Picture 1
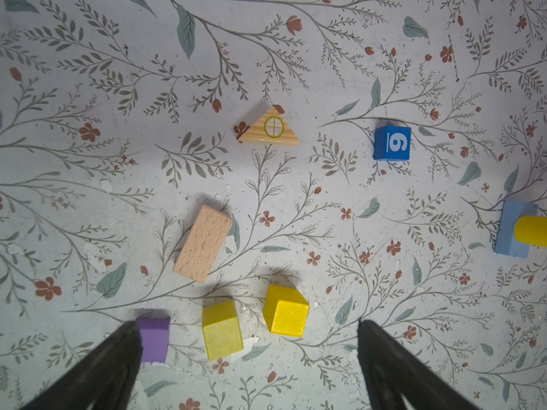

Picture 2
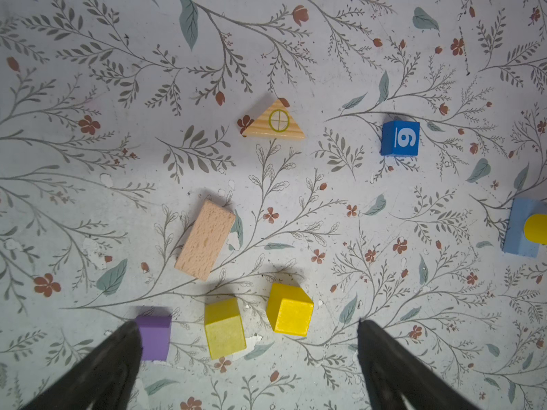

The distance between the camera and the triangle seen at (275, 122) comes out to twenty centimetres.
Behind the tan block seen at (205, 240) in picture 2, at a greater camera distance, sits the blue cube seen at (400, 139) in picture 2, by four centimetres.
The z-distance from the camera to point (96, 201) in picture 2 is eighteen centimetres.
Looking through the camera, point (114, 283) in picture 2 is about nineteen centimetres away.
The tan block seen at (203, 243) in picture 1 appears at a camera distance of twenty centimetres.
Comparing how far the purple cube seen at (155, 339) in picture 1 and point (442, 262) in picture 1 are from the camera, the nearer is the purple cube seen at (155, 339) in picture 1.
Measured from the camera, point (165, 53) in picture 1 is nineteen centimetres away.
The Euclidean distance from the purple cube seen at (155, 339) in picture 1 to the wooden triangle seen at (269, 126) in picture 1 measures twenty centimetres.
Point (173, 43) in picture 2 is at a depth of eighteen centimetres.
